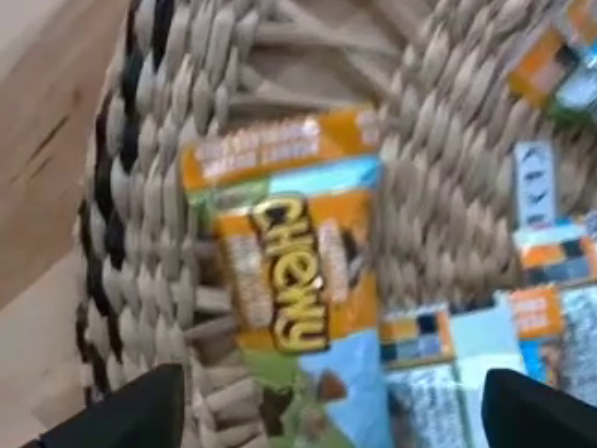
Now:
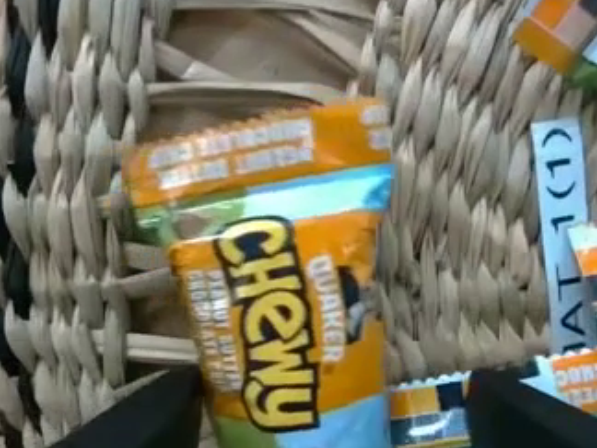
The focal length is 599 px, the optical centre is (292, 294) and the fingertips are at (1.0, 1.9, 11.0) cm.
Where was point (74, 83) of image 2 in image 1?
[174, 91]
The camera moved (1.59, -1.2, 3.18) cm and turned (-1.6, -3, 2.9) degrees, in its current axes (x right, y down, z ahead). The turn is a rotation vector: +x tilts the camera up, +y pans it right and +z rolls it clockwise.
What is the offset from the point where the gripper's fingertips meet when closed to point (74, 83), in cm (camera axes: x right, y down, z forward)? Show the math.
Same point in image 1: (174, 91)
Lens distortion: small
With the camera's turn undone = (174, 91) rotated by (1.6, 3, -2.9) degrees = (195, 80)
Shift in x = 195 - 74 = 121 px
Pixels from centre = 195 - 292 = -97 px
Depth = (focal length × move right - pixels from centre × move ahead) / shift = (599 × 1.59 - (-97) × 3.18) / 121 = (952.41 - (-308.46)) / 121 = 1260.87 / 121 = 10.4 cm
Right of the camera = (x - centre x) × depth / focal length = (74 - 292) × 10.4 / 599 = -3.8 cm
Down from the camera = (y - centre y) × depth / focal length = (83 - 294) × 10.4 / 599 = -3.7 cm
From the fingertips = (right, down, depth) - fingertips = (-3.8, -3.7, 10.4) - (1.0, 1.9, 11.0) = (-4.8, -5.6, -0.6) cm
Between the fingers? no
